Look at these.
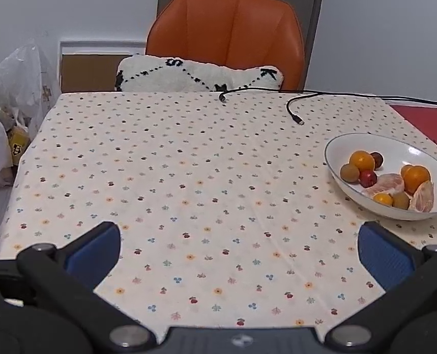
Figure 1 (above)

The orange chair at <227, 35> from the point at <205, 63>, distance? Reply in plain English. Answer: The point at <205, 63> lies at a distance from the orange chair at <227, 35> of about 0.137 m.
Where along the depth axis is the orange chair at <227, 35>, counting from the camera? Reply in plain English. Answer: From where the picture was taken, the orange chair at <227, 35> is about 1.134 m away.
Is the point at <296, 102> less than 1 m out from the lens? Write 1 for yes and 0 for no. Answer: 1
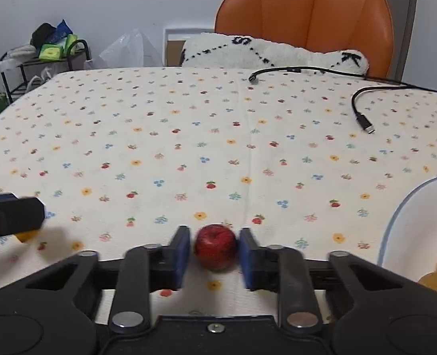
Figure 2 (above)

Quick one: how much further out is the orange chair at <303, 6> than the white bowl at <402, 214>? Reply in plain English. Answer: Relative to the white bowl at <402, 214>, the orange chair at <303, 6> is further back by 0.552 m.
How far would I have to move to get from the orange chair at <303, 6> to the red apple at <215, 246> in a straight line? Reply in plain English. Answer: The direct distance between the orange chair at <303, 6> and the red apple at <215, 246> works out to 0.769 m.
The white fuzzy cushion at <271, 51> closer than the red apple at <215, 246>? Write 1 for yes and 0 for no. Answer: 0
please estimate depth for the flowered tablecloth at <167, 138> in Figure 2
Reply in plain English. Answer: In camera coordinates, the flowered tablecloth at <167, 138> in Figure 2 has a depth of 0.265 m.
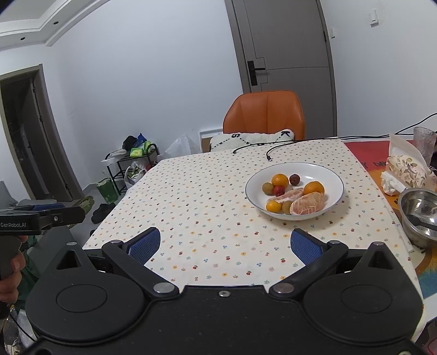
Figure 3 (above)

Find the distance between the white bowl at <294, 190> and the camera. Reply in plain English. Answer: The camera sees the white bowl at <294, 190> at a depth of 0.414 m.
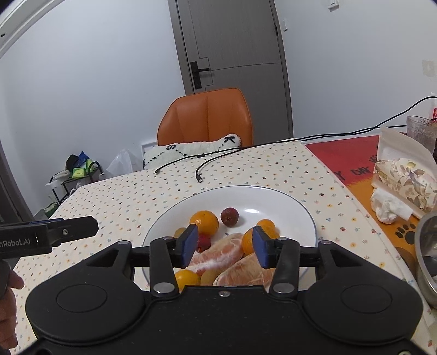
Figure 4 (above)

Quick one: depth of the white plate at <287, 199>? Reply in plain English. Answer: In camera coordinates, the white plate at <287, 199> has a depth of 0.269 m.
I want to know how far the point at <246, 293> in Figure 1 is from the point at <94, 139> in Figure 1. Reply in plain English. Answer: The point at <246, 293> in Figure 1 and the point at <94, 139> in Figure 1 are 0.333 m apart.
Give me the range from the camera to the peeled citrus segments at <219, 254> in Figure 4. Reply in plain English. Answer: The distance between the lens and the peeled citrus segments at <219, 254> in Figure 4 is 0.219 m.
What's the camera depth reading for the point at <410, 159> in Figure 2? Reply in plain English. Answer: From where the picture was taken, the point at <410, 159> in Figure 2 is about 0.235 m away.
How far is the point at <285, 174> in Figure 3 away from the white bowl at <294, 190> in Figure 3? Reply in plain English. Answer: The actual distance between the point at <285, 174> in Figure 3 and the white bowl at <294, 190> in Figure 3 is close to 0.081 m.
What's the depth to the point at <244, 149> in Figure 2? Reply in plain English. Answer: The estimated depth of the point at <244, 149> in Figure 2 from the camera is 0.249 m.
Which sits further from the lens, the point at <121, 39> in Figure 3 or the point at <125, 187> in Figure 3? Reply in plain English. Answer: Of the pair the point at <125, 187> in Figure 3 and the point at <121, 39> in Figure 3, the one farther out is the point at <125, 187> in Figure 3.
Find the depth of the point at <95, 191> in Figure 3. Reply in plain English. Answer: The range from the camera to the point at <95, 191> in Figure 3 is 2.547 m.
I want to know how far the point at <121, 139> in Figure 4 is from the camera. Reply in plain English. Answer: The z-distance from the camera to the point at <121, 139> in Figure 4 is 1.705 m.
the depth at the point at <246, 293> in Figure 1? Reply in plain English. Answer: The point at <246, 293> in Figure 1 appears at a camera distance of 0.348 m.
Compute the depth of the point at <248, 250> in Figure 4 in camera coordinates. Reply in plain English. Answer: The depth at the point at <248, 250> in Figure 4 is 0.214 m.
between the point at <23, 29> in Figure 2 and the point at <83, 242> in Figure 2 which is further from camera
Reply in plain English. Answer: Comparing the point at <23, 29> in Figure 2 with the point at <83, 242> in Figure 2, the object at greater depth is the point at <23, 29> in Figure 2.
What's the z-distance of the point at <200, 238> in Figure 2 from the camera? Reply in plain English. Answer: Seen from the camera, the point at <200, 238> in Figure 2 lies at a depth of 0.156 m.
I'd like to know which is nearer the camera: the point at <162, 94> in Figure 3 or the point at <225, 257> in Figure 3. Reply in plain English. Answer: Of the point at <162, 94> in Figure 3 and the point at <225, 257> in Figure 3, the one in front from the camera's view is the point at <225, 257> in Figure 3.
